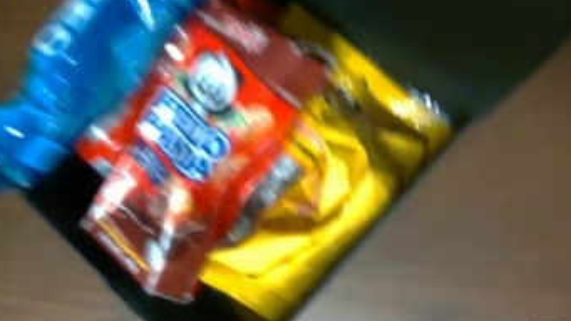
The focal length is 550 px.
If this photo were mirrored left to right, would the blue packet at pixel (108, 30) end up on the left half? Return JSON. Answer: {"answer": "no"}
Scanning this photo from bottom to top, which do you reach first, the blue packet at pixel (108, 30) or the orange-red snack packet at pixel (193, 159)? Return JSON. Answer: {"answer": "the orange-red snack packet"}
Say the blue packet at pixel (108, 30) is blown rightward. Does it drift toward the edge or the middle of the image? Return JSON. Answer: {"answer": "the middle"}
